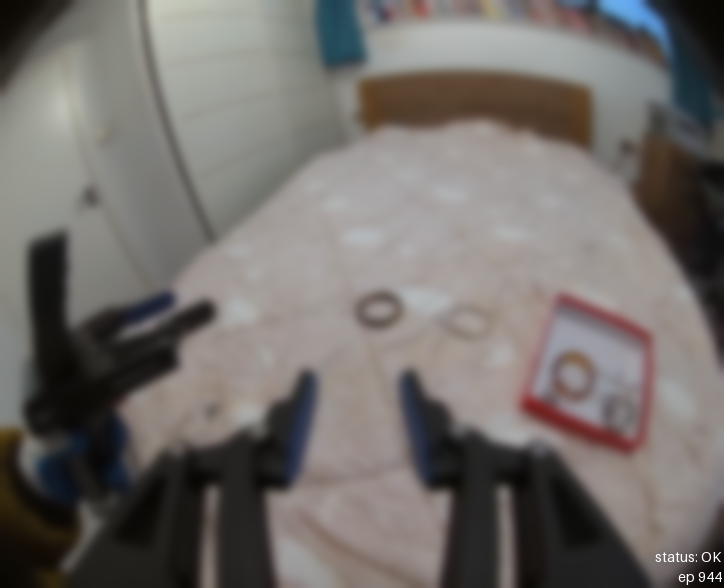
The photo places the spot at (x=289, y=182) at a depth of 1.192 m.
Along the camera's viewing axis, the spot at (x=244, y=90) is 1.022 m out.
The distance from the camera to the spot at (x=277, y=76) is 1.174 m.
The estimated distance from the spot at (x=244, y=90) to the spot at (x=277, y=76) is 0.309 m.
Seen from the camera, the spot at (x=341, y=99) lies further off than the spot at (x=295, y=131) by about 0.237 m.
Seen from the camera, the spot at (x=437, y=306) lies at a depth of 0.454 m.
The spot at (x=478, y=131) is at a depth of 1.152 m.
